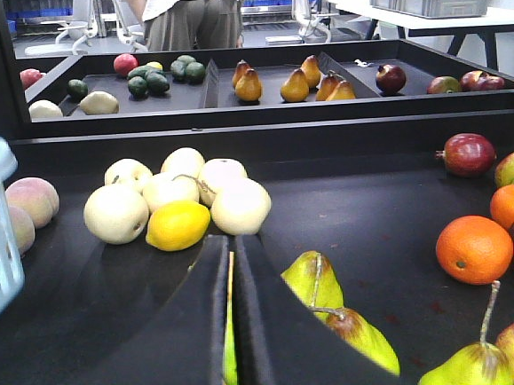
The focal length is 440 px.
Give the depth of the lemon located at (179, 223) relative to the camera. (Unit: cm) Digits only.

57.8

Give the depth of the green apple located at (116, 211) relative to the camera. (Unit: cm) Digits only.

58.9

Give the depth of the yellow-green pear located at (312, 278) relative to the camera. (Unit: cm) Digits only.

42.7

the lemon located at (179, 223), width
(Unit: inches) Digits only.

3.2

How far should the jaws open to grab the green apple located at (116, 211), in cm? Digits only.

8.6

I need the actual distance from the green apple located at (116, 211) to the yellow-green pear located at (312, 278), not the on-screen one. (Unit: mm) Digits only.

285

